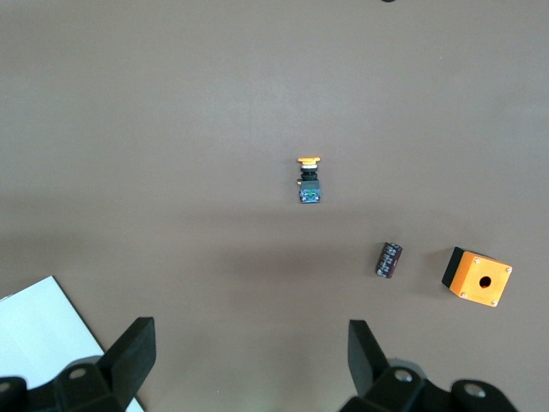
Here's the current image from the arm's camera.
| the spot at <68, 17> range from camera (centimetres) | 55.8 |
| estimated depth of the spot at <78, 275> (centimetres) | 63.8 |
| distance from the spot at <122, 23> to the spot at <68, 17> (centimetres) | 9.1 |
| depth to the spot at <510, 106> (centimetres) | 57.9 |
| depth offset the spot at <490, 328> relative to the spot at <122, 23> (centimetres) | 9.3 |
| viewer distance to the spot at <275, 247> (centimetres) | 62.5 |
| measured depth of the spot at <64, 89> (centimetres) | 57.8 |
